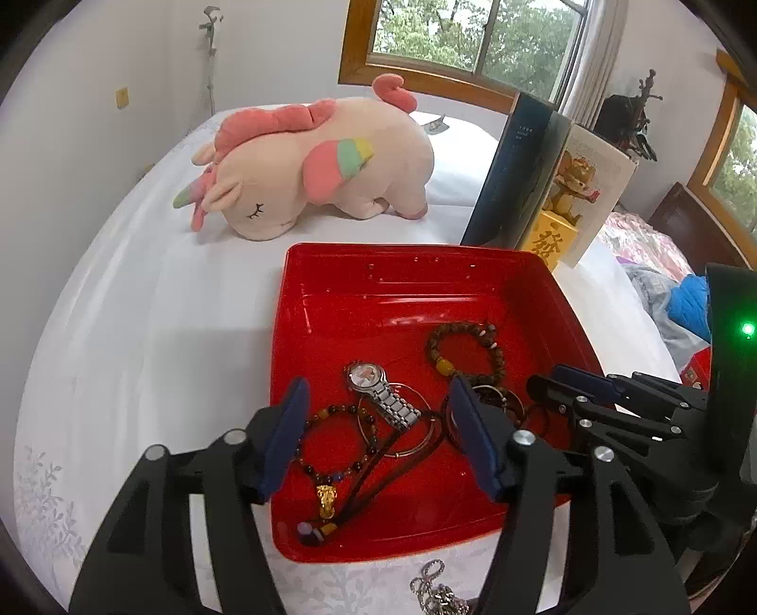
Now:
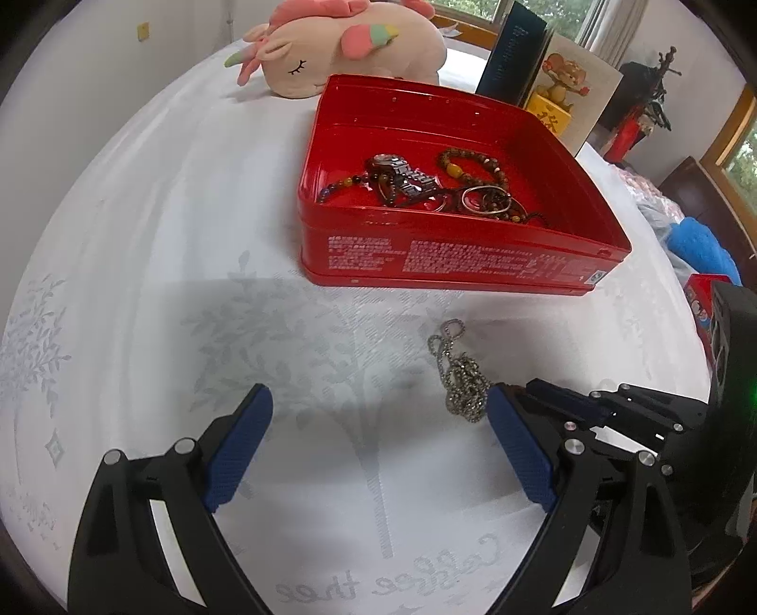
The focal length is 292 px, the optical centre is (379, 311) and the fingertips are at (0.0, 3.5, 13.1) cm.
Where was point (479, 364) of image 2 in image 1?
[454, 591]
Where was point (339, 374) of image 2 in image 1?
[337, 614]
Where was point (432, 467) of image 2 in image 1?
out of view
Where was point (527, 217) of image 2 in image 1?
[525, 412]
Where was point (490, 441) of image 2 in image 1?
out of view
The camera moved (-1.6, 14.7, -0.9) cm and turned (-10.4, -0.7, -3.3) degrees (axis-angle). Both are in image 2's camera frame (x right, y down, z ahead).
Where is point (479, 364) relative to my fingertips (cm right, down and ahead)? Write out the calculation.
In image 1: (454, 591)
Lens distortion: too large to triangulate
Depth by eye ≈ 17.4 cm
Right of the camera ≈ 6.3 cm
Down from the camera ≈ 3.3 cm
Offset = (right, down, depth) - fingertips = (6.3, 3.3, 17.4) - (0.0, 3.5, 13.1) = (6.3, -0.2, 4.3) cm
Between the fingers? no
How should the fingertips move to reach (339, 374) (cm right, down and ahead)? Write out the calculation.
In image 1: (337, 614)
Lens distortion: too large to triangulate
Depth by eye ≈ 15.9 cm
Right of the camera = (x - centre x) × depth / focal length = (339 - 379) × 15.9 / 292 = -2.2 cm
Down from the camera = (y - centre y) × depth / focal length = (374 - 311) × 15.9 / 292 = 3.4 cm
Offset = (right, down, depth) - fingertips = (-2.2, 3.4, 15.9) - (0.0, 3.5, 13.1) = (-2.2, -0.1, 2.8) cm
Between the fingers? no
